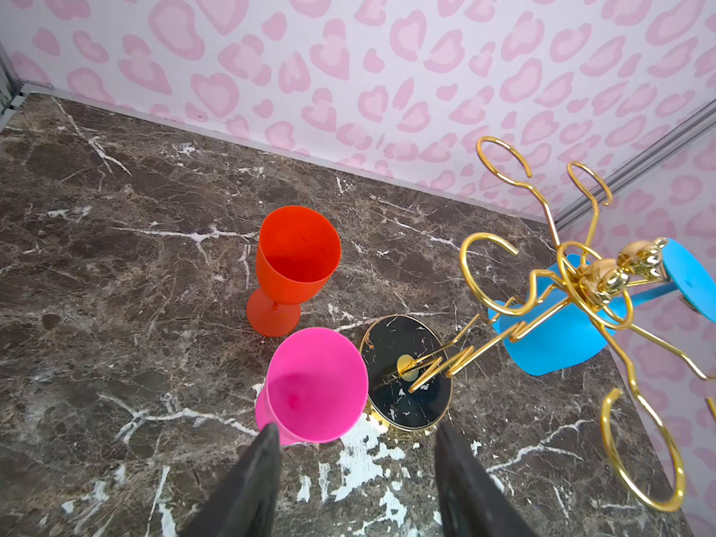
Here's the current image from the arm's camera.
Query: What is the distance between the camera and the surface at (31, 248)?
(A) 55.5 centimeters (B) 22.0 centimeters (C) 34.9 centimeters (D) 88.0 centimeters
Result: C
Query: How far is the surface at (286, 300) from where the picture was taken?
(A) 31.5 centimeters (B) 5.8 centimeters (C) 17.9 centimeters (D) 10.2 centimeters
Result: A
Query: At what distance from the camera does the surface at (538, 455) appear?
(A) 26.9 centimeters (B) 14.9 centimeters (C) 48.4 centimeters
Result: C
Query: Let me know the depth of the surface at (331, 341).
(A) 55.7 centimeters (B) 27.4 centimeters (C) 230.3 centimeters (D) 113.3 centimeters
Result: B
Query: Along the viewing direction, how far away is the surface at (619, 145)?
(A) 157.3 centimeters (B) 103.2 centimeters (C) 44.5 centimeters (D) 67.7 centimeters
Result: D
Query: Give me the range from the camera to the surface at (133, 205).
(A) 67.3 centimeters (B) 41.9 centimeters
Result: B
